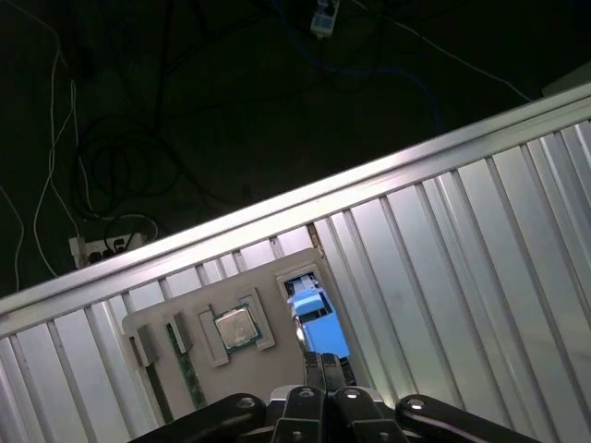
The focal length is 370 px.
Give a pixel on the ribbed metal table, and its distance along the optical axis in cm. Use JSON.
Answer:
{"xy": [462, 259], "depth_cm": 37.5}

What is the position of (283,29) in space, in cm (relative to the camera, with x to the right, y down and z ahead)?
(-3.8, -65.6, 121.2)

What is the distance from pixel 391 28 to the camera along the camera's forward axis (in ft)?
4.009

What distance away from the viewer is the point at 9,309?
0.363 m

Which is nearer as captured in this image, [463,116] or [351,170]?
[351,170]

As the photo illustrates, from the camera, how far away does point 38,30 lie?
121.9cm

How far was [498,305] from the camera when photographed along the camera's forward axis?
37.5 centimetres

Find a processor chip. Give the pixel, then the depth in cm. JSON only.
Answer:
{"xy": [235, 327], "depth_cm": 34.9}

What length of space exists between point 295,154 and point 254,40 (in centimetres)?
40.8

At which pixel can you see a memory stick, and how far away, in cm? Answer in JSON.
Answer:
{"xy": [189, 382], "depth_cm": 34.5}

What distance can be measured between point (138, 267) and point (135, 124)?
997 mm

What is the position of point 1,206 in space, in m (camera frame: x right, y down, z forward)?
(-0.991, -0.067, 1.216)

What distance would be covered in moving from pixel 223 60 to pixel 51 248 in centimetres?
85.2

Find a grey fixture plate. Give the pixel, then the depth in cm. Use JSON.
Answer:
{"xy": [152, 327], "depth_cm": 35.6}

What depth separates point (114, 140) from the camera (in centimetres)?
121.2

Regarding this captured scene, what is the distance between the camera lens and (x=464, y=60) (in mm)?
1230

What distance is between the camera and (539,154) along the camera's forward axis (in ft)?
1.247

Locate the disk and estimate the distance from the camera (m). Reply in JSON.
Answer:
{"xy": [314, 318], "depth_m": 0.213}

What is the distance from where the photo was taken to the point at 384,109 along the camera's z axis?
4.000 ft

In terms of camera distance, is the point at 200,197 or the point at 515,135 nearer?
the point at 515,135

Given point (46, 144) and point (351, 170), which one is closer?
point (351, 170)

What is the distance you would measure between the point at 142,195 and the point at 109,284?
0.913 meters
